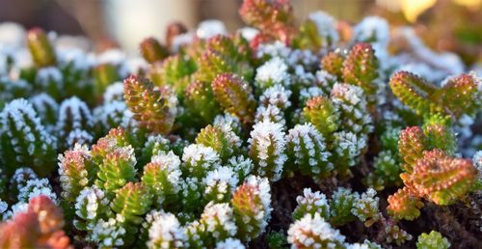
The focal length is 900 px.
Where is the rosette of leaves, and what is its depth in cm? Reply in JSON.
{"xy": [252, 207], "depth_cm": 27.9}
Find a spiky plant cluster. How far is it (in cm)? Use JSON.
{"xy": [430, 171], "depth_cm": 28.4}
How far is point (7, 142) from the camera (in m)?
0.337
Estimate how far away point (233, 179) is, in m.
0.293
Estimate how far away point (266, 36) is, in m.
0.387
